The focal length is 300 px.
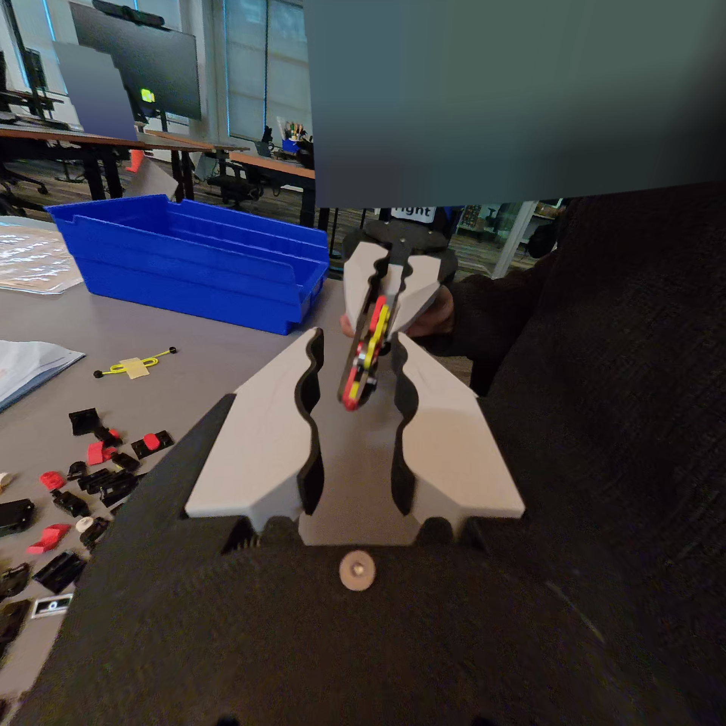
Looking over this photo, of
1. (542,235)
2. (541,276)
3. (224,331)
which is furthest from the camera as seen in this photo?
(542,235)

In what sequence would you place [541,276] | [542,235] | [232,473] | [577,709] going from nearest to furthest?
[577,709] → [232,473] → [541,276] → [542,235]

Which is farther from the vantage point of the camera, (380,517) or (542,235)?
(542,235)

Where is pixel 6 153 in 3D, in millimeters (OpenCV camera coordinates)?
(-1873, -1101, 1599)

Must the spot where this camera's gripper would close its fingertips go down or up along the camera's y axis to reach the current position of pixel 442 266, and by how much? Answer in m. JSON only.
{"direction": "up", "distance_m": 0.059}

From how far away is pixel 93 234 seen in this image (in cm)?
34.6

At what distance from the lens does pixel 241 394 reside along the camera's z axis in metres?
0.094

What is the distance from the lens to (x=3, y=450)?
0.213 metres

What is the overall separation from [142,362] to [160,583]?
32.4cm

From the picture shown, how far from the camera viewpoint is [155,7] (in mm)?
4845

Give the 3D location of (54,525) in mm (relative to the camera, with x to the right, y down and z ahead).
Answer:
(-183, 96, 181)

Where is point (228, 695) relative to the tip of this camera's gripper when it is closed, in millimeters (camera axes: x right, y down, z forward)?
(-17, 56, -114)

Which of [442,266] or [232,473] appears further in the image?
[442,266]

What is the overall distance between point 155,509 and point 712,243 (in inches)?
9.54

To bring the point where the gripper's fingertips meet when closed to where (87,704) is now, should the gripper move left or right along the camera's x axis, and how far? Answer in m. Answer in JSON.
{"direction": "left", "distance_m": 0.034}

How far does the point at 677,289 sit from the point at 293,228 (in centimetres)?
49.7

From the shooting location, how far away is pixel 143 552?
0.184 feet

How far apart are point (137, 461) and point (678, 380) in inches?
13.07

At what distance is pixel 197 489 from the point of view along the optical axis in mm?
67

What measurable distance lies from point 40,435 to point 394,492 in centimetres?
28.6

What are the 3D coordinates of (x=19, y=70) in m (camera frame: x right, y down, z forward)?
(-4.514, -3.844, 3.998)

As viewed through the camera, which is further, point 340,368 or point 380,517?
point 340,368

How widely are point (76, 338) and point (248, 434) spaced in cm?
36.9

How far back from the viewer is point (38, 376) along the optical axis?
0.878 feet

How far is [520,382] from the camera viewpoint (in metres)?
0.263

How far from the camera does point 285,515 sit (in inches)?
2.69

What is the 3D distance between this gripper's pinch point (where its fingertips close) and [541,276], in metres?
0.308
